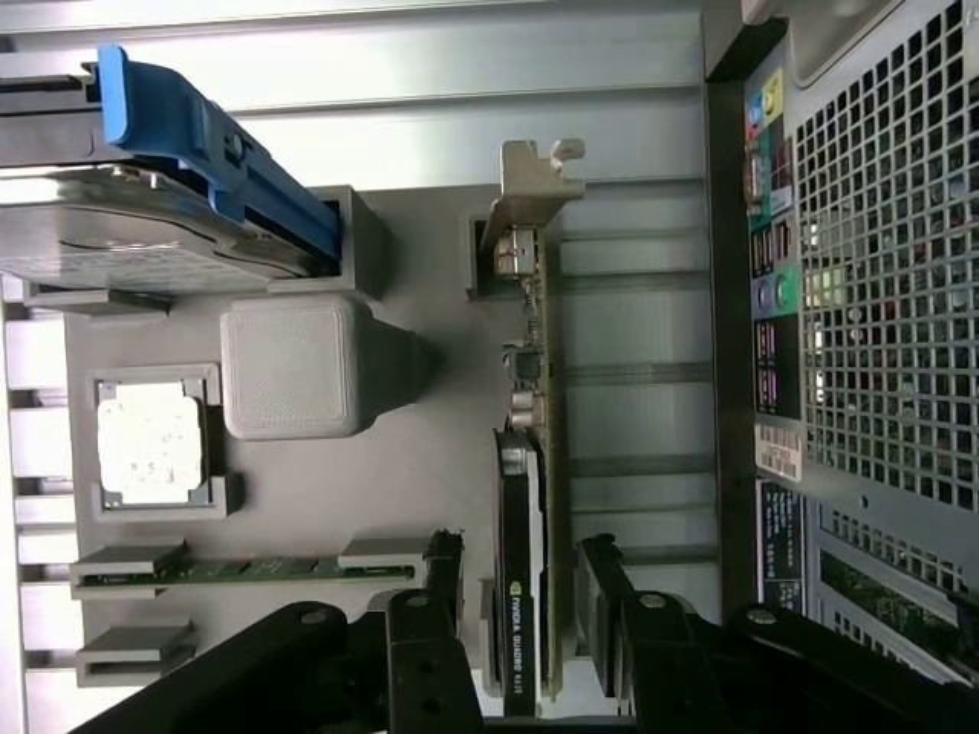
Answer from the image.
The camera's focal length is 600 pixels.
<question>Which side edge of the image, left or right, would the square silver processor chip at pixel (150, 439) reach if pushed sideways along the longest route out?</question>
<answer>right</answer>
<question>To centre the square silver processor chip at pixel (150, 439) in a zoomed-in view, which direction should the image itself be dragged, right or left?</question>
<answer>right</answer>
